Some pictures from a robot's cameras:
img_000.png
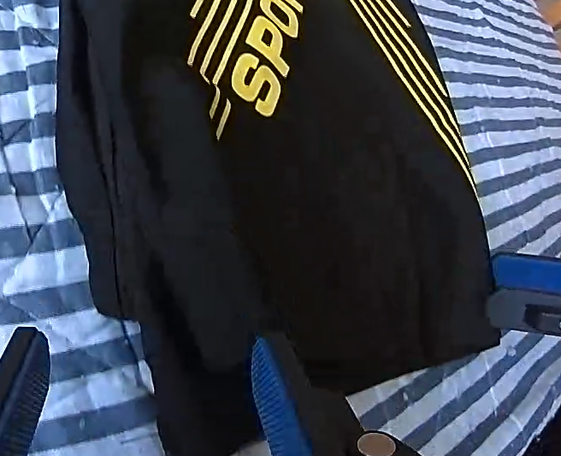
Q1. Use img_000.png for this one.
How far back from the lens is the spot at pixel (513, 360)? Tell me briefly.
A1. Roughly 13.1 inches.

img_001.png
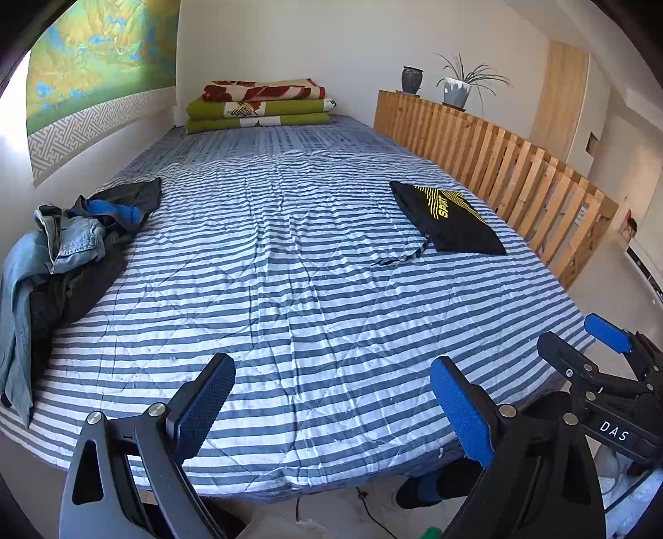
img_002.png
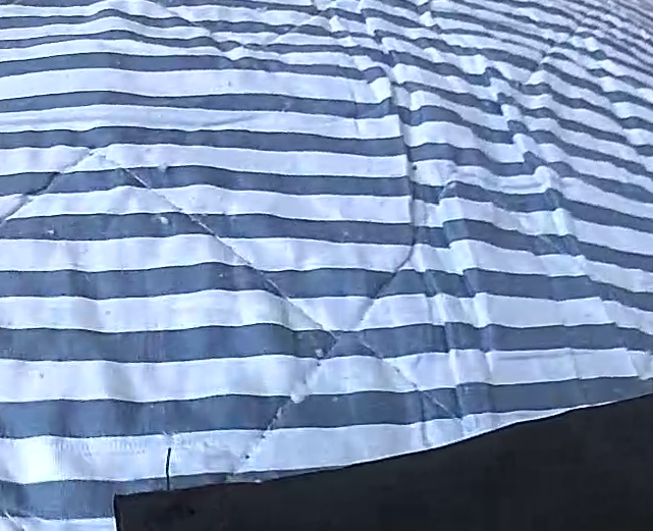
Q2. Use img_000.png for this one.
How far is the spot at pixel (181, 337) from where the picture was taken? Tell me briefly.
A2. Looks like 6.8 inches.

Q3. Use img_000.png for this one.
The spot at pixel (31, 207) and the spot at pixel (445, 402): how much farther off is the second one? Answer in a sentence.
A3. My estimate is 4.1 inches.

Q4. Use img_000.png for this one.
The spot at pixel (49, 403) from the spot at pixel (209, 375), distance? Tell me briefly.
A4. Roughly 2.3 inches.

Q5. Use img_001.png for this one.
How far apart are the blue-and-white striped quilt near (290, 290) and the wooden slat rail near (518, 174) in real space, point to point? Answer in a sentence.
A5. My estimate is 33.4 inches.

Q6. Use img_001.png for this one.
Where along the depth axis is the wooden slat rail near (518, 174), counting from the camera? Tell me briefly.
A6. Estimated at 25.6 inches.

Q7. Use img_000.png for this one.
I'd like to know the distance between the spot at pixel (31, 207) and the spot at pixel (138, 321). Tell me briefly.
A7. 2.3 inches or so.

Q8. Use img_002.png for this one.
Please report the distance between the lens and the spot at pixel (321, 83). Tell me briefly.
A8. Depth: 11.3 inches.

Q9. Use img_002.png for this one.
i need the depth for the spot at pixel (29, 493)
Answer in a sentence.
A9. The spot at pixel (29, 493) sits about 5.6 inches away.

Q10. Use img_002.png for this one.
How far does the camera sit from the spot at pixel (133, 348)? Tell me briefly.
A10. Approximately 7.0 inches.

